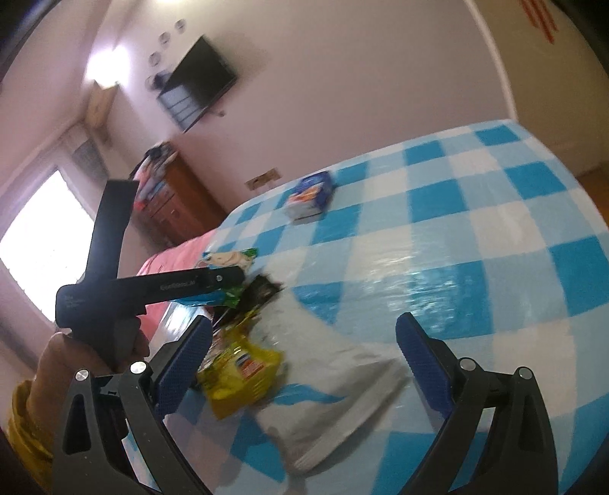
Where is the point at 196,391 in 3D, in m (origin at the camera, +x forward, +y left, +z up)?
(0.191, 0.113, -0.143)

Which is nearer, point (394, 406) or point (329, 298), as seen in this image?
point (394, 406)

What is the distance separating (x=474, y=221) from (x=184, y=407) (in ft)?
1.064

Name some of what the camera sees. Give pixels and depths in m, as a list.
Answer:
- dark wrapper (263,289): 0.218 m
- yellow wrapper (244,369): 0.129 m
- blue bag (228,259): 0.233 m
- white bag (327,381): 0.118 m

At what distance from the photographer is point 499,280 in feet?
0.371

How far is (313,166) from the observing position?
1.489 metres

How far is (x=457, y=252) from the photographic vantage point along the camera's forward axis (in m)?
0.147

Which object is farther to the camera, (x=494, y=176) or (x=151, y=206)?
(x=151, y=206)

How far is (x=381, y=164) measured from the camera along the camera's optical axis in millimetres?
298

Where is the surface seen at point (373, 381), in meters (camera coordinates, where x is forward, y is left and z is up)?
(0.112, -0.037, -0.071)

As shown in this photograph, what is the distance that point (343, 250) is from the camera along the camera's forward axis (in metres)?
0.222

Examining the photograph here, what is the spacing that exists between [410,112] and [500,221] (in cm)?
117.2

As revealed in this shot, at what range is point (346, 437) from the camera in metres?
0.097

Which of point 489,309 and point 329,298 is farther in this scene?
point 329,298

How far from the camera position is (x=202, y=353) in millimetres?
95

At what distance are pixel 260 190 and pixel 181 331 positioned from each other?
166.5 centimetres

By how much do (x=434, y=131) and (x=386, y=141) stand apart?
29.1cm

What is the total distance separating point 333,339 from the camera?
0.140 metres
